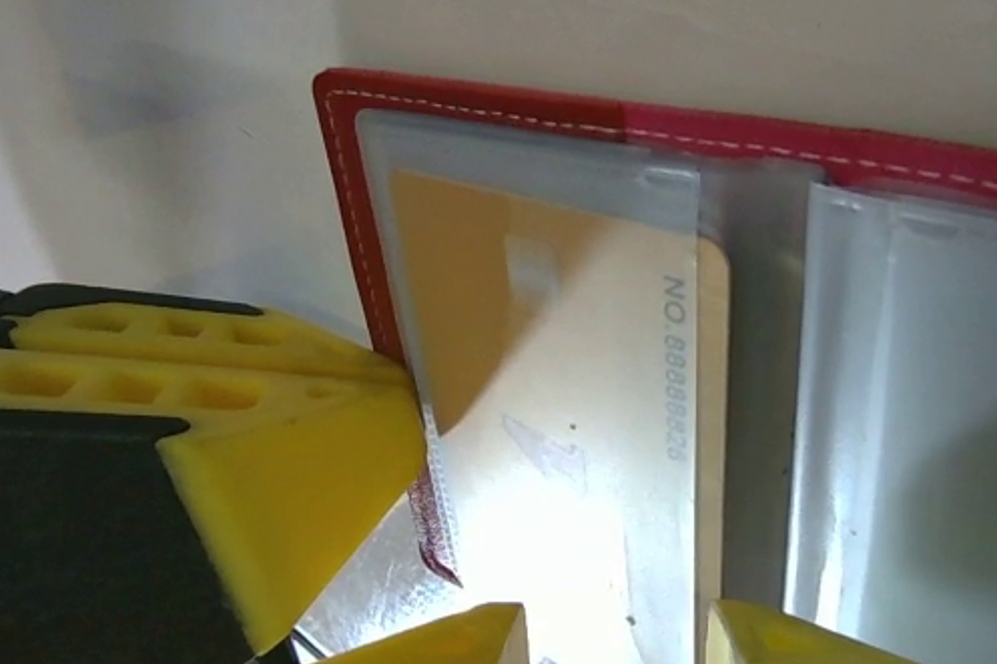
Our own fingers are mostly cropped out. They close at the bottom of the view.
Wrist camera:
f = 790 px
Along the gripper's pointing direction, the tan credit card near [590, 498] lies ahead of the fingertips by 2cm.
